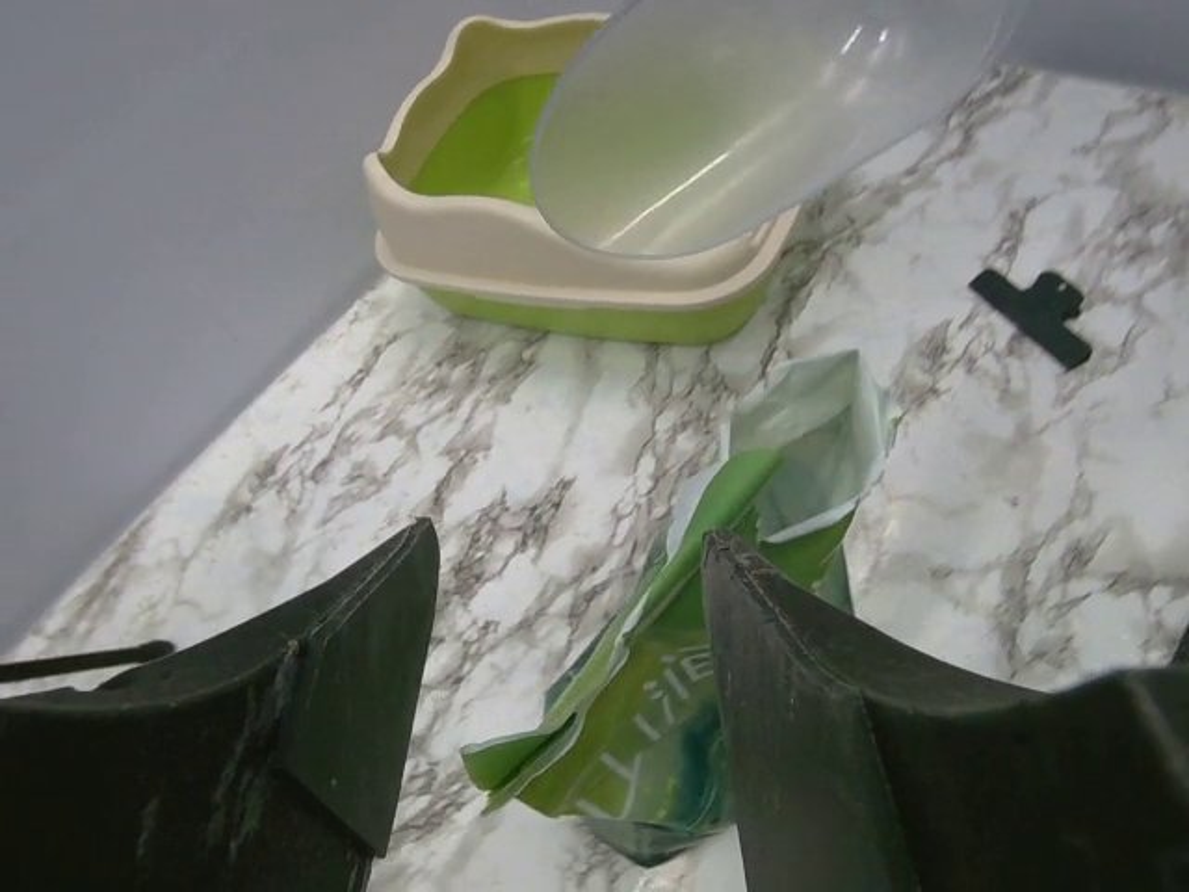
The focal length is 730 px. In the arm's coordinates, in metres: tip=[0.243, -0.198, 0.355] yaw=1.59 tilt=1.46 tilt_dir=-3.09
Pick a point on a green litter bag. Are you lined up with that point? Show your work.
Green litter bag: at (625, 753)
Spot straight below the gripper: (745, 794)
Gap right in the picture ~ -0.029 m
Gap up in the picture ~ -0.008 m (measured parallel to the ground, though from here the point appears above the landing spot)
Picture right, in the arm's axes = (cos(yaw), sin(yaw)) = (cos(1.59), sin(1.59)) = (-0.019, 1.000)
Picture up, in the arm's axes = (-sin(yaw), cos(yaw)) = (-1.000, -0.019)
Move = gap right * picture right + gap up * picture up = -0.029 * (-0.019, 1.000) + (-0.008) * (-1.000, -0.019) = (0.009, -0.029) m
Goal = tip + move = (0.243, -0.198) + (0.009, -0.029) = (0.252, -0.227) m
Distance to move = sqrt(0.009**2 + (-0.029)**2) = 0.030 m
Lined up (within 0.02 m)? 0.030 >= 0.02, so no
